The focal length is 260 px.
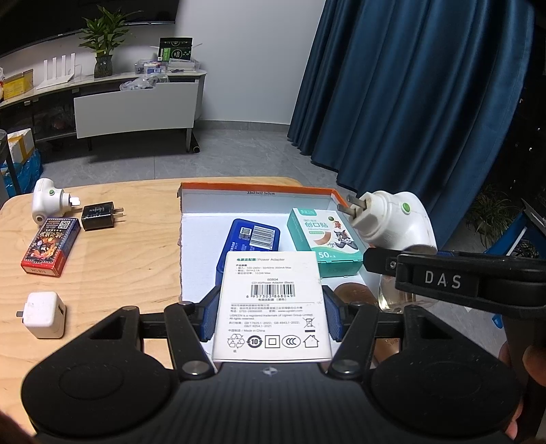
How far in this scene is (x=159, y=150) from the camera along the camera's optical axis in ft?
4.249

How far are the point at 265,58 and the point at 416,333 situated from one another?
5.887 feet

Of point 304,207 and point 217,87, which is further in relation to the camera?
point 217,87

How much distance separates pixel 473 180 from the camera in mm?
707

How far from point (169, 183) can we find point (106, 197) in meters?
0.110

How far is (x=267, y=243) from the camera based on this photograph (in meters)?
0.281

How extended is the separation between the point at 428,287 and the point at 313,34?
1869 millimetres

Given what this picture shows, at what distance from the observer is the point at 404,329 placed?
7.8 centimetres

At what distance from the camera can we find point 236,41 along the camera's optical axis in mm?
1267

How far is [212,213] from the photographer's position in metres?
0.352

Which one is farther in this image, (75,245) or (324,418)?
(75,245)

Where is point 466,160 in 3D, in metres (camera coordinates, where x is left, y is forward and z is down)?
(-0.730, 0.722, -0.274)

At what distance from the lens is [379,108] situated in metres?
1.083

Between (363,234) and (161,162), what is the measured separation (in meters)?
1.268

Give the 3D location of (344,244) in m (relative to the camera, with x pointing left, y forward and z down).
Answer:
(-0.091, 0.313, 0.013)

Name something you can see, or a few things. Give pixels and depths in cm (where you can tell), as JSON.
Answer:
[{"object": "white adapter box", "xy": [271, 304], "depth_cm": 13.3}, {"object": "green box", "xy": [322, 239], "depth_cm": 30.8}, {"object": "black charger", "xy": [99, 216], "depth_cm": 27.8}, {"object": "blue box", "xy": [254, 239], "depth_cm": 28.1}, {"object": "white charger", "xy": [44, 314]}, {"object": "red card pack", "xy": [51, 246]}]

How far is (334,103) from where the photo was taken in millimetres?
1301

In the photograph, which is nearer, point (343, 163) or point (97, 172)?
point (97, 172)
